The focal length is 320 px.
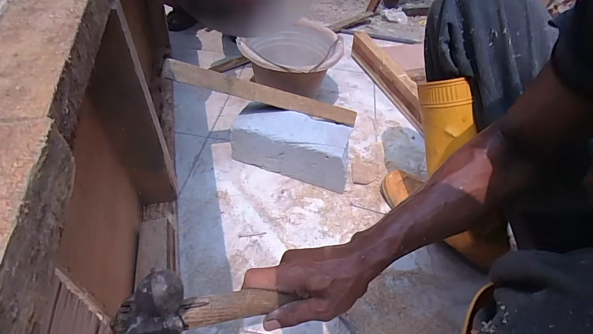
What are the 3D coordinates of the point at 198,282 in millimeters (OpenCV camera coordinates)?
(-161, 188, 530)

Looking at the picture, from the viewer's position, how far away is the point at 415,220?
0.345 m

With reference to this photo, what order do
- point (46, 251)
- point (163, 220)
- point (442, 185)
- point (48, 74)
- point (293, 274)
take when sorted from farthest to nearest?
1. point (163, 220)
2. point (442, 185)
3. point (293, 274)
4. point (48, 74)
5. point (46, 251)

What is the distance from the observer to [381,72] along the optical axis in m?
0.933

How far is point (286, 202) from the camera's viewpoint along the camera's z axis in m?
0.656

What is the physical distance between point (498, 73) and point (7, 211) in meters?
0.493

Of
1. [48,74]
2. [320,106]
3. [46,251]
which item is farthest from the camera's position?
[320,106]

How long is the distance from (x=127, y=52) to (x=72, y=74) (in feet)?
0.659

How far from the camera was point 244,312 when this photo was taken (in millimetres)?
300

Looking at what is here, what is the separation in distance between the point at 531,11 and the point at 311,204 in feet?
1.487

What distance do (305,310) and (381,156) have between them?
52.3 centimetres

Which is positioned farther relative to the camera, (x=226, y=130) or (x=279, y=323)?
(x=226, y=130)

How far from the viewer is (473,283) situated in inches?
22.42

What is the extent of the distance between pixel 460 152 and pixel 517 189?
7.0 cm

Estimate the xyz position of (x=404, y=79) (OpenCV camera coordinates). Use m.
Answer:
(0.289, -0.234, 0.868)

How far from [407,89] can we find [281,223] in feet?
1.676

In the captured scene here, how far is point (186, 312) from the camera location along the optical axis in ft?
0.887

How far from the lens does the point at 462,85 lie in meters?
0.446

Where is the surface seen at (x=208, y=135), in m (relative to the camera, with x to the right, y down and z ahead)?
(-0.212, -0.076, 0.781)

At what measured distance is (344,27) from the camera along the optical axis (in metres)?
1.216

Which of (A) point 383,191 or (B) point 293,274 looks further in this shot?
(A) point 383,191

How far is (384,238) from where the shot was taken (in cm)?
33.5

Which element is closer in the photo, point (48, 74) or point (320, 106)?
point (48, 74)
